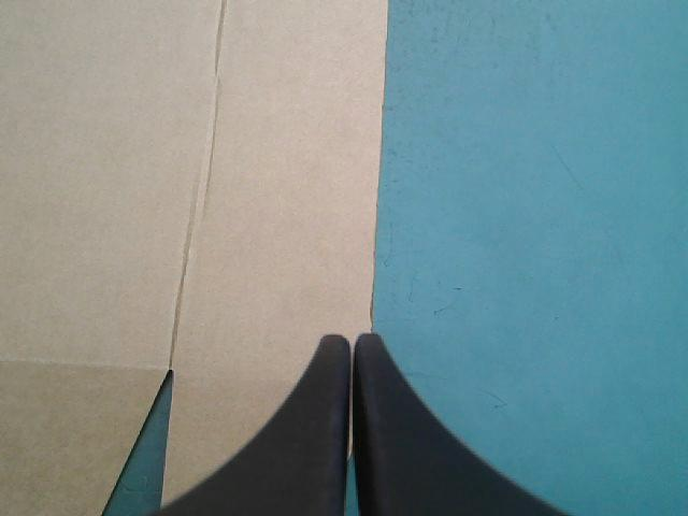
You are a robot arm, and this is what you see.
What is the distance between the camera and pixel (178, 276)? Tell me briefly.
Looking through the camera, pixel (178, 276) is about 0.278 meters away.
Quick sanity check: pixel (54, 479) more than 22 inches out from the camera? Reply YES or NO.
NO
